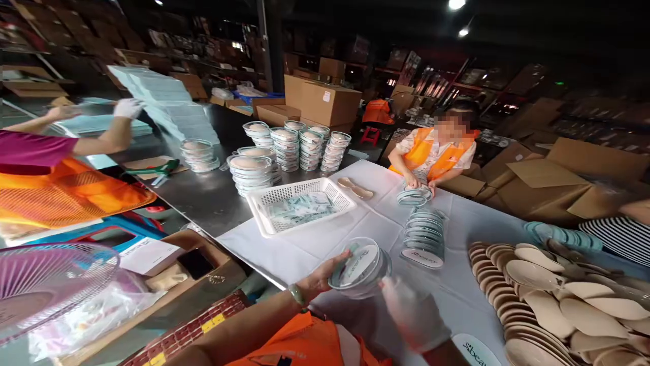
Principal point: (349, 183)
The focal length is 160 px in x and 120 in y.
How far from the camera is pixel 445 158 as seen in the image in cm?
104.3

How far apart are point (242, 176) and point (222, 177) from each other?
17.03 inches

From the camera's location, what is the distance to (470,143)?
0.97 meters

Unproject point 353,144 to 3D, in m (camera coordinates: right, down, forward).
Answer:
(0.119, -1.408, 4.342)

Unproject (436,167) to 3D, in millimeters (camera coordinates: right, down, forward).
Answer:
(598, -152, 1110)

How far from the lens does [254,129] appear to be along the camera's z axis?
0.96 m

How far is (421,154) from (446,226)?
0.61 meters

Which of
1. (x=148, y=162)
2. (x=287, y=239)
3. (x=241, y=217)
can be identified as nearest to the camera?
(x=287, y=239)

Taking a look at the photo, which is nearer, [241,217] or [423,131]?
[241,217]

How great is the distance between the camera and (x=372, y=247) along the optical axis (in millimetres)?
430

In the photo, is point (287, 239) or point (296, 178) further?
point (296, 178)

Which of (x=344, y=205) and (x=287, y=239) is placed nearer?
(x=287, y=239)

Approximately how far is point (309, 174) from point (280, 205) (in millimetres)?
460

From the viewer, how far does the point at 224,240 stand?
637 mm

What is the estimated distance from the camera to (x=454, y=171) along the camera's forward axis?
1069mm

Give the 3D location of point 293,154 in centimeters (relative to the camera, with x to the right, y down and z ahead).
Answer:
(-35.4, -24.9, 102.2)

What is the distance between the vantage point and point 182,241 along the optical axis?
33.34 inches

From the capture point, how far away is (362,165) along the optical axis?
1307 millimetres

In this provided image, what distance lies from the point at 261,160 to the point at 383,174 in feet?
2.77

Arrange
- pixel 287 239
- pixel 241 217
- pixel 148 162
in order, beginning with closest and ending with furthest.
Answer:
pixel 287 239, pixel 241 217, pixel 148 162

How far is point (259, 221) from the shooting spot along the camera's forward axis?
60.9 centimetres

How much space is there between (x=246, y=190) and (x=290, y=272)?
1.681ft

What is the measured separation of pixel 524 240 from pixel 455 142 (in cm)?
87.4
